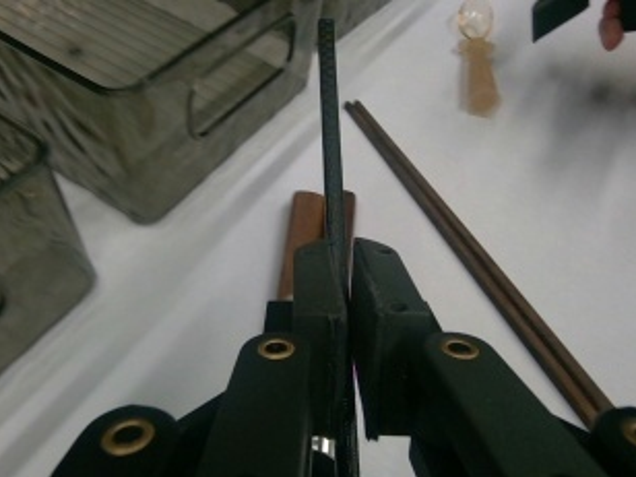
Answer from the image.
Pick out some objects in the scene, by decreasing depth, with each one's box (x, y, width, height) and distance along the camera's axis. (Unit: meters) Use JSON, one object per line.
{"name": "translucent beige spoon", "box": [456, 0, 44, 116], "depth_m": 0.294}
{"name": "brown wooden handle", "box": [277, 190, 78, 109], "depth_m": 0.215}

